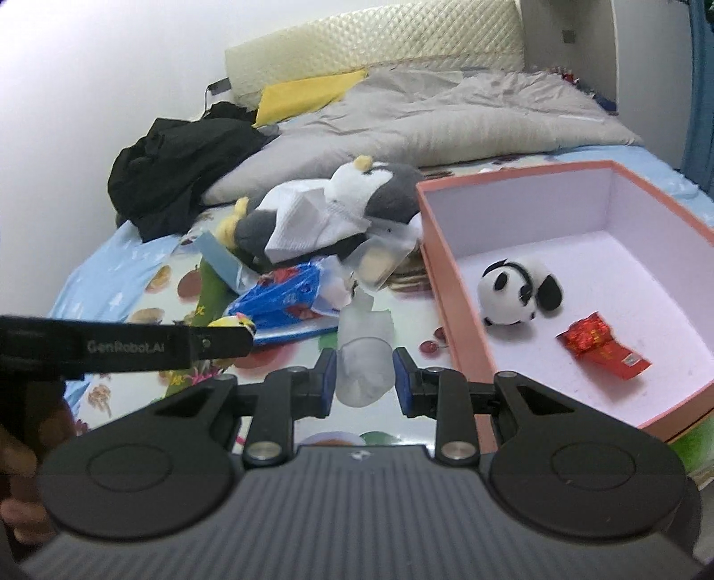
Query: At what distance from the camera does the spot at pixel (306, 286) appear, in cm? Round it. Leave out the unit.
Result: 37
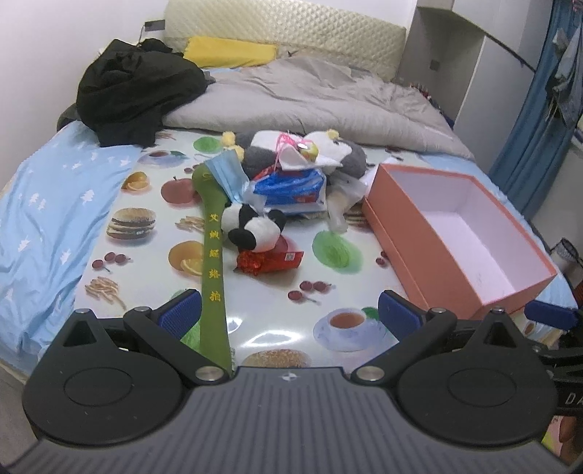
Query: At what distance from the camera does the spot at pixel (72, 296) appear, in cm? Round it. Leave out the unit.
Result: 31
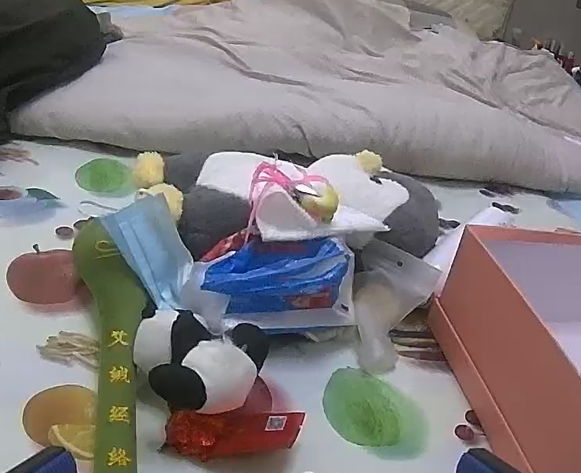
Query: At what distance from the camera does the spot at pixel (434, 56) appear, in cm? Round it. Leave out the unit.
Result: 121
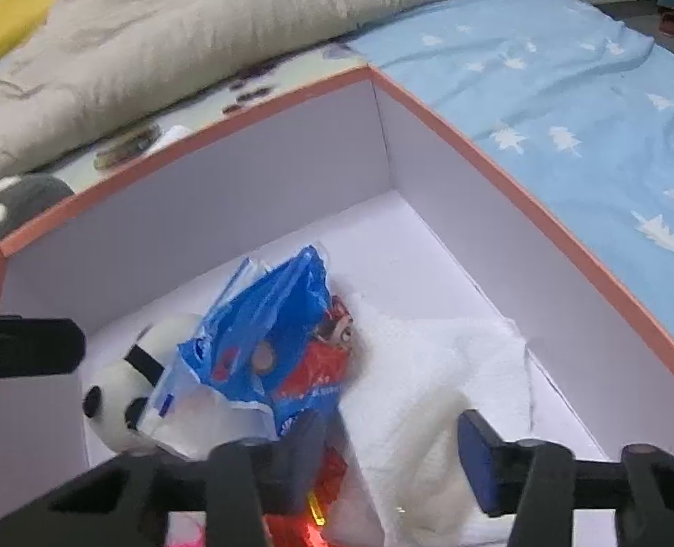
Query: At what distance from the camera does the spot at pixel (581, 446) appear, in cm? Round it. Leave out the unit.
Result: 24
